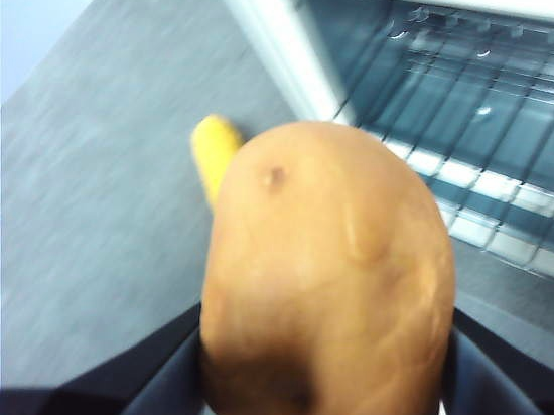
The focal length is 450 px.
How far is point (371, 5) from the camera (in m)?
0.31
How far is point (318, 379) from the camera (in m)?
0.08
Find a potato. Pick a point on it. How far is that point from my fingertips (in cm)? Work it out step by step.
Where the fingertips would meet: pixel (329, 305), depth: about 13.4 cm
Potato: pixel (327, 281), depth: about 8.4 cm
Forward = object depth - fingertip depth = 8.4 - 13.4 = -5.0 cm
Right of the fingertips: about 0.0 cm
Down from the fingertips: about -1.4 cm
Straight-line distance = sqrt(forward^2 + right^2 + down^2) = sqrt((-5.0)^2 + 0.0^2 + (-1.4)^2) = 5.2 cm
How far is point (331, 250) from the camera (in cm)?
8.5
